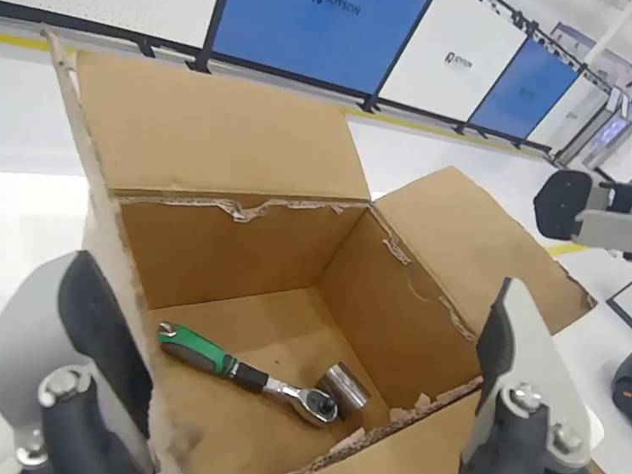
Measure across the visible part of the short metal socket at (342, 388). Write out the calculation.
Actual size ≈ 5.5 cm
Endpoints: (327, 370), (361, 411)
Apparent size = sqrt((361 - 327)^2 + (411 - 370)^2) = 53 px
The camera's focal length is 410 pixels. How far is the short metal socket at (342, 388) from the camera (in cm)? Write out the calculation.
Depth = focal length * actual size / apparent size = 410 * 5.5 / 53 = 42.5 cm
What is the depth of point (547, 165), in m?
4.662
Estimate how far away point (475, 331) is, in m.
0.387
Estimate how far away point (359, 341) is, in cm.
50.4
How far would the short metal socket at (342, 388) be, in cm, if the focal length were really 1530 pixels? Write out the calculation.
Depth = focal length * actual size / apparent size = 1530 * 5.5 / 53 = 158.8 cm
